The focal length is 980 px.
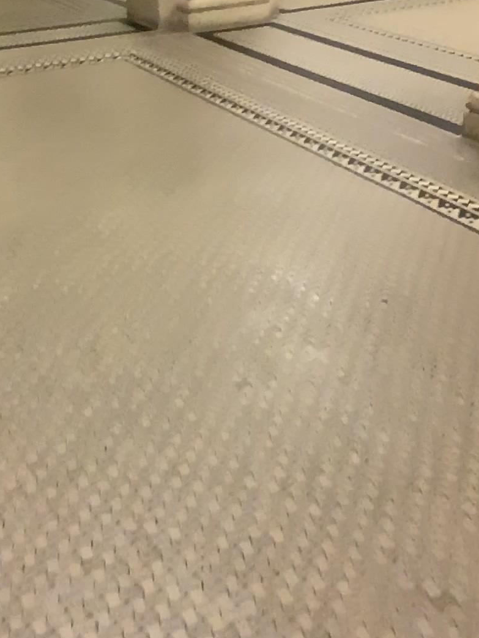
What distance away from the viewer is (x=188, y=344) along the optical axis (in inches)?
117

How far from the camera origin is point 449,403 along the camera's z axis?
2686mm

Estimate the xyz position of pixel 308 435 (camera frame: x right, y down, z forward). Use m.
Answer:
(0.18, 0.30, 2.55)

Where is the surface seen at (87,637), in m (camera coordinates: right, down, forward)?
(-0.30, 0.62, 1.94)

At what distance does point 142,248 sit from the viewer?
3615 mm

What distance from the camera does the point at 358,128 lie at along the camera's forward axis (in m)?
4.86

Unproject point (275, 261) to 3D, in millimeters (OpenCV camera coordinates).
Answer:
(129, -207, 3501)

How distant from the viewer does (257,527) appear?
87.9 inches

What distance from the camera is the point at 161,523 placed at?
2.24 m

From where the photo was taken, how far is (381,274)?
3410 mm

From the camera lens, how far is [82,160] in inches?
178

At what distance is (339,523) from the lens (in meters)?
2.25
